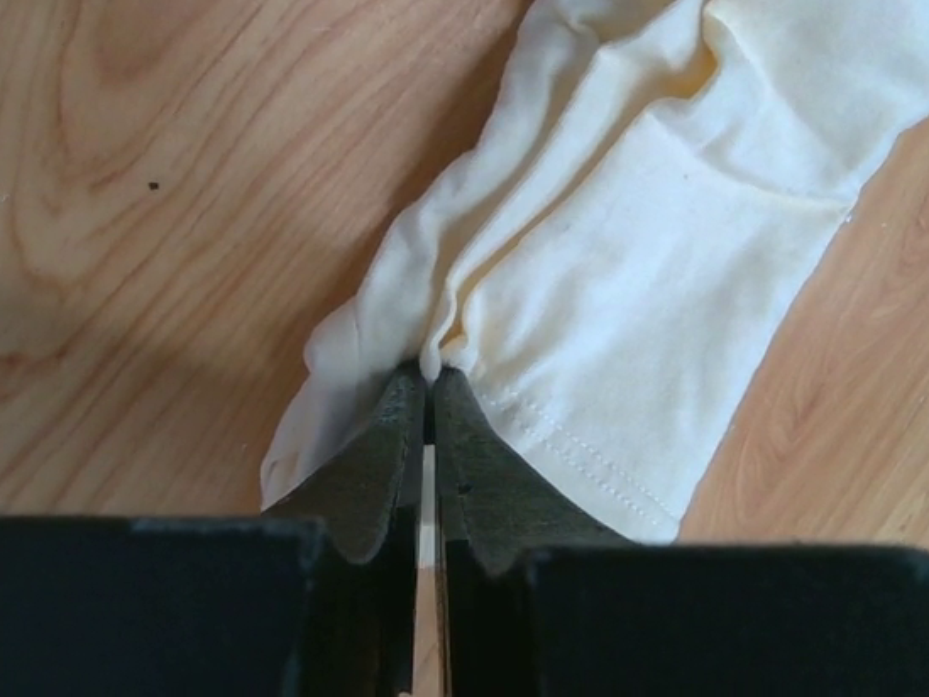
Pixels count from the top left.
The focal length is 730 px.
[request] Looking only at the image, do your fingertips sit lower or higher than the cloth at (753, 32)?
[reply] In the image, the fingertips appear lower than the cloth at (753, 32).
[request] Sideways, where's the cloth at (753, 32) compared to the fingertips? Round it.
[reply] That's 7 centimeters right.
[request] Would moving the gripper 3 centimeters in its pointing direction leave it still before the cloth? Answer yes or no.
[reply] Yes.
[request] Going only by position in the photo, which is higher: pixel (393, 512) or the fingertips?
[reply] In the photo, the fingertips appear higher than pixel (393, 512).
